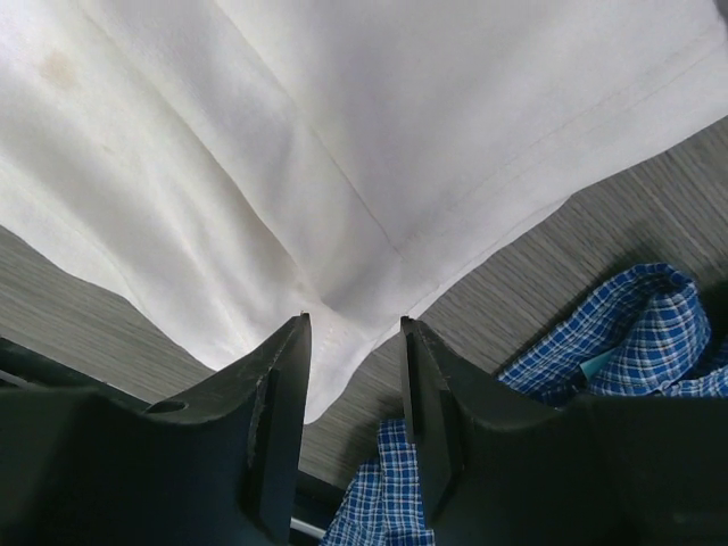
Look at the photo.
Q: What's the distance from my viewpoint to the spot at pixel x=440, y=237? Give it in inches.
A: 6.5 inches
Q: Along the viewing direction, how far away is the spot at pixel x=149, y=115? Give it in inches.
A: 5.6 inches
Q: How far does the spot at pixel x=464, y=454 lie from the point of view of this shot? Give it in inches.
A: 2.5 inches
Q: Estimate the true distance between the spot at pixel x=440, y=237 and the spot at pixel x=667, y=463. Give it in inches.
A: 5.4 inches
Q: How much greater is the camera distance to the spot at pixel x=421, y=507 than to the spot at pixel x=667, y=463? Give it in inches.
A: 7.1 inches
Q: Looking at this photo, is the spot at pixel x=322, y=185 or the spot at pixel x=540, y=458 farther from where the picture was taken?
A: the spot at pixel x=322, y=185
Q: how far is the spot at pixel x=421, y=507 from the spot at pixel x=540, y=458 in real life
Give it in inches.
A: 7.6 inches
